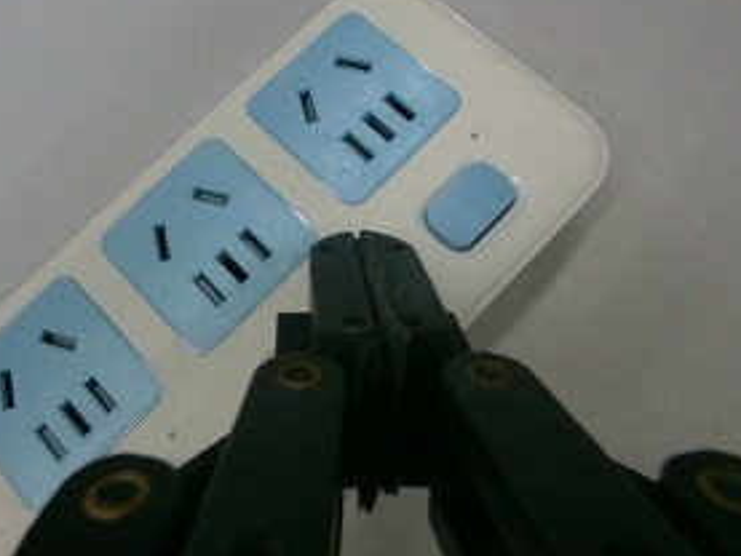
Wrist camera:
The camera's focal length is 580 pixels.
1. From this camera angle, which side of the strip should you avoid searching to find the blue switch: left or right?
Left
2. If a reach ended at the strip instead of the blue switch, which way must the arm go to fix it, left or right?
Right
